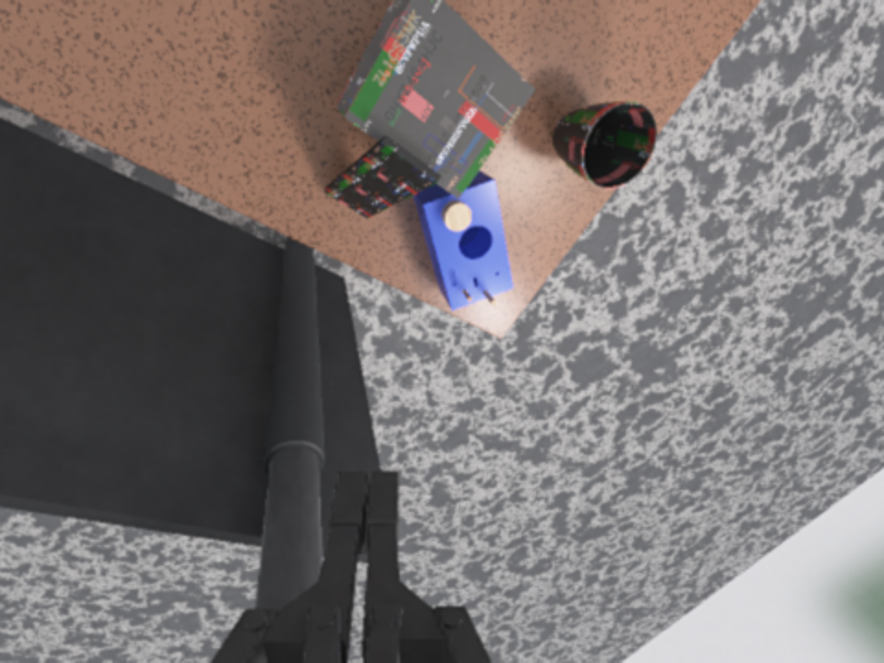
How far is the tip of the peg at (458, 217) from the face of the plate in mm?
15
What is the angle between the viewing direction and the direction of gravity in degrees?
35
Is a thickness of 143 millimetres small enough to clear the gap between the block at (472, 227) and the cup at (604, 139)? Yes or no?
No.
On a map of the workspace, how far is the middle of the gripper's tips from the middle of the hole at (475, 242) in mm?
169
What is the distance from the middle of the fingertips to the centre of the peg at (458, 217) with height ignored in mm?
135
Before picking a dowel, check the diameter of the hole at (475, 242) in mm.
40
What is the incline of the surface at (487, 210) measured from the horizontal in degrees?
0
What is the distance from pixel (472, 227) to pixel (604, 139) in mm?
176
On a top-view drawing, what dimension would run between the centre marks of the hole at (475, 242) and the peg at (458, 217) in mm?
44
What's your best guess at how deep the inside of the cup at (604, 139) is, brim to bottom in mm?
86
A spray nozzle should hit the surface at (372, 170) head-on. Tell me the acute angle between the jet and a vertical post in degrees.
58
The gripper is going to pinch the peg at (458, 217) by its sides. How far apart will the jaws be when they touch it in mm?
29
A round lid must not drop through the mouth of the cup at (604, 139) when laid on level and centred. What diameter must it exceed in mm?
78
